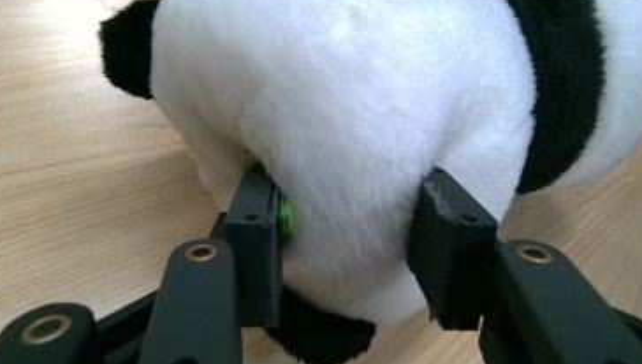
distance camera pixel (479, 174)
No need to be exact. Write numbers in words.
four inches
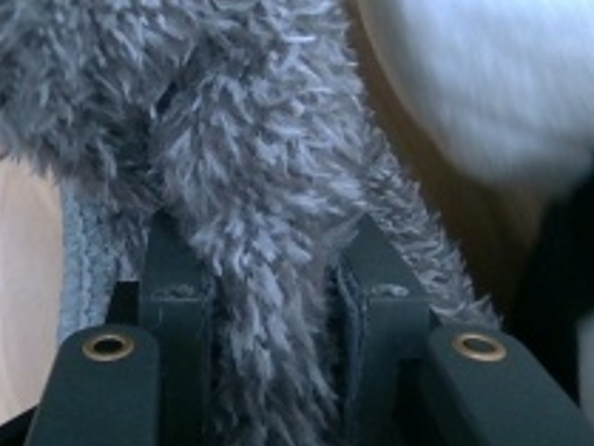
distance camera pixel (237, 433)
No need to be exact. Write numbers in words.
three inches
